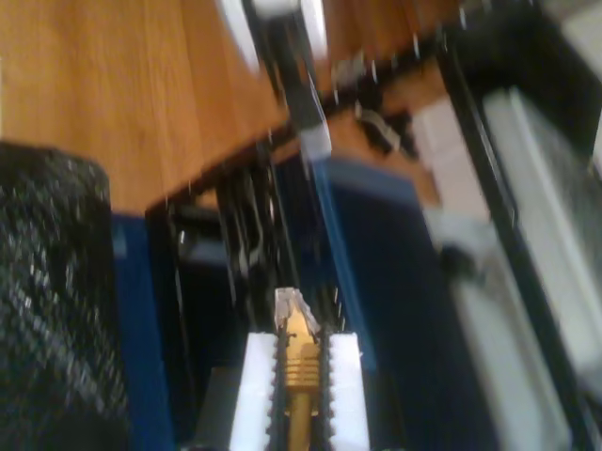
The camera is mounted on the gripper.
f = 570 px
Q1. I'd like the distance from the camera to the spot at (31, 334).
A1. It's roughly 20.1 in from the lens.

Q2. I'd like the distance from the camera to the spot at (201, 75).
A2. It's roughly 94.6 in from the lens.

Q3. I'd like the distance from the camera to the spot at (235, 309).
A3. It's roughly 22.8 in from the lens.

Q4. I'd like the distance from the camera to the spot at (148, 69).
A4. It's roughly 85.4 in from the lens.

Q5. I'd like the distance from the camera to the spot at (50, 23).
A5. It's roughly 74.4 in from the lens.

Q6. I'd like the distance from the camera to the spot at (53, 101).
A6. It's roughly 70.1 in from the lens.

